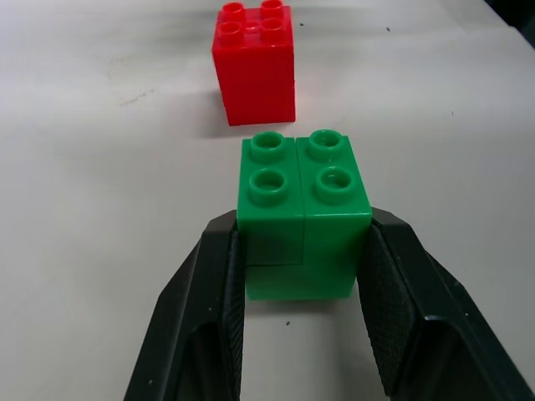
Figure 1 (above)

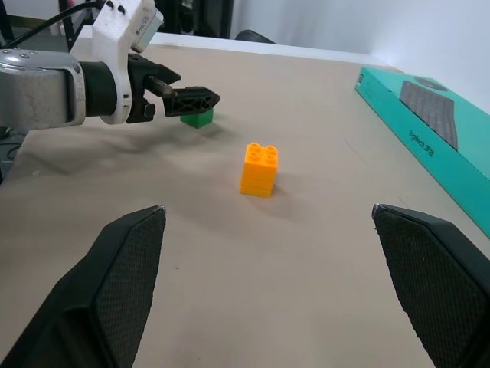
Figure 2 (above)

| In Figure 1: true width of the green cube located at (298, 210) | 31 millimeters |
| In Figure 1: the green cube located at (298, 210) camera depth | 78 millimeters |
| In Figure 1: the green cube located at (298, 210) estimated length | 46 millimeters |
